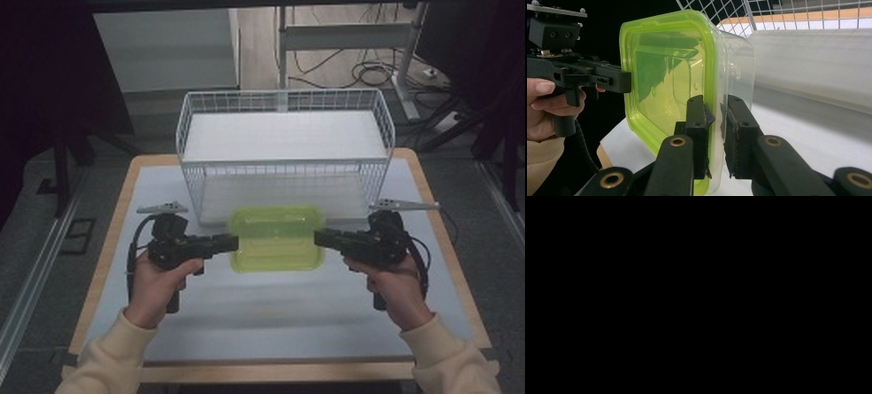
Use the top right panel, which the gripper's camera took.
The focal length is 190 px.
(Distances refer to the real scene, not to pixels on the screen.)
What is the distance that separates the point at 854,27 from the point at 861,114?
0.561ft

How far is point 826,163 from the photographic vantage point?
0.227 metres

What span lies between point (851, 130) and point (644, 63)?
0.846ft

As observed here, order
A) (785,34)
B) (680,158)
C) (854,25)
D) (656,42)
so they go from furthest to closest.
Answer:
(785,34) → (854,25) → (656,42) → (680,158)

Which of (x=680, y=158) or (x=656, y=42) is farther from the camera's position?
(x=656, y=42)

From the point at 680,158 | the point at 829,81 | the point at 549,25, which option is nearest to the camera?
the point at 680,158

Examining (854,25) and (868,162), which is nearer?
(868,162)

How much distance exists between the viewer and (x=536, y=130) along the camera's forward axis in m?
0.255

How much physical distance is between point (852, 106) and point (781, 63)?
0.139 meters

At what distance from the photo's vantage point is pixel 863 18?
0.326 metres

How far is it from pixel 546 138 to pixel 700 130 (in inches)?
11.80

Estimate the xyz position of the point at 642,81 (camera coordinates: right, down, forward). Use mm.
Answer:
(-62, -17, 209)

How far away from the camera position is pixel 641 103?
0.225 metres

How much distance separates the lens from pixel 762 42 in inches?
16.92

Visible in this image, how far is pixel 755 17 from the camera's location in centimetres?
48.6

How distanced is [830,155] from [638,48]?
0.253 m

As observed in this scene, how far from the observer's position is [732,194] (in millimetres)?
256

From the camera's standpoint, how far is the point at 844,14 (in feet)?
1.169

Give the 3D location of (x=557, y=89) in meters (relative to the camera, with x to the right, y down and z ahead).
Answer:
(-0.171, -0.010, 0.228)

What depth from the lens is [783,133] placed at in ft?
0.914

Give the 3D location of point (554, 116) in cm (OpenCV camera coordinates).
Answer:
(-19.3, 2.5, 25.2)

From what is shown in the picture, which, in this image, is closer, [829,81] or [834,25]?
[829,81]

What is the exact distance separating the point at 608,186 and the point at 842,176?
0.208ft
